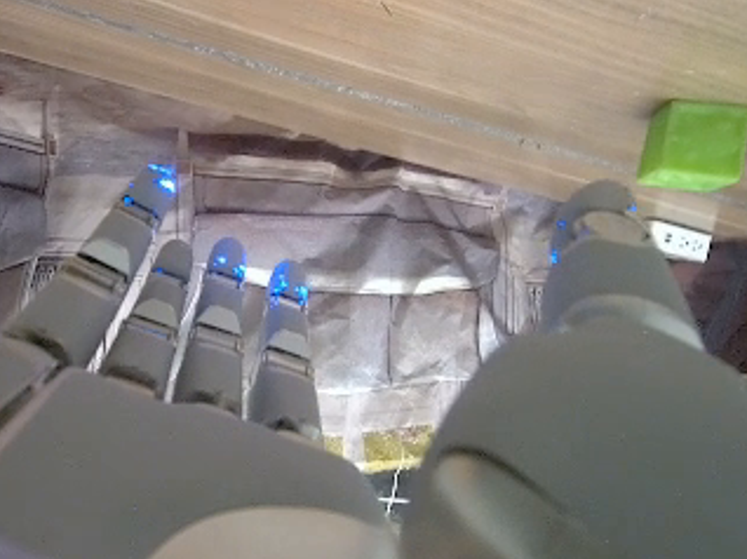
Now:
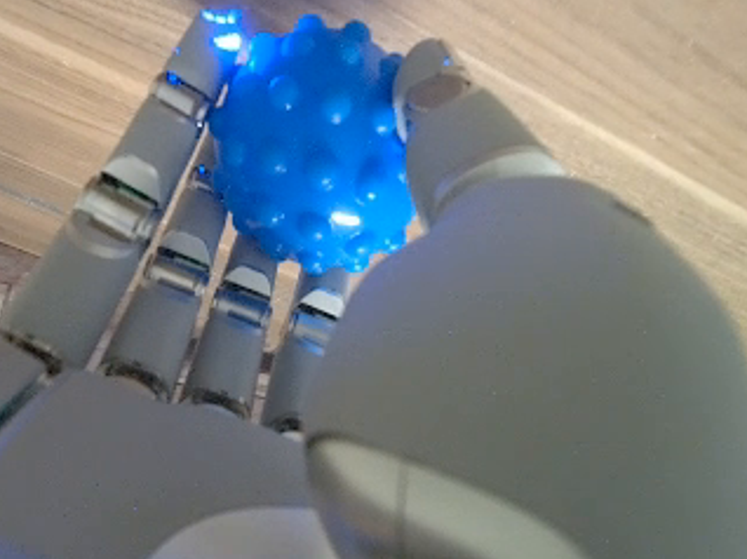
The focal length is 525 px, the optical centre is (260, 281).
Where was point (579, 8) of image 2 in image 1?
out of view
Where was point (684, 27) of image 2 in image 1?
out of view
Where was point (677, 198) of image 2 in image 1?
out of view
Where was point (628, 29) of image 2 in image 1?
out of view
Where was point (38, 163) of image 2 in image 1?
out of view
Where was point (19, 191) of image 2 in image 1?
out of view
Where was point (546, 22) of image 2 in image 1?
out of view
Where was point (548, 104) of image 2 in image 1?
out of view
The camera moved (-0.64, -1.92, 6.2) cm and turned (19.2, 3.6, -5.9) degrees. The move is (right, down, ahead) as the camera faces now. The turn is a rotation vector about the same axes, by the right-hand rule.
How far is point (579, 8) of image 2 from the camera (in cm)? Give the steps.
Match in image 1: out of view, so can't triangulate
Depth ≈ 14.9 cm
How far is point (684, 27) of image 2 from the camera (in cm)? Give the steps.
Match in image 1: out of view, so can't triangulate
Depth ≈ 14.4 cm
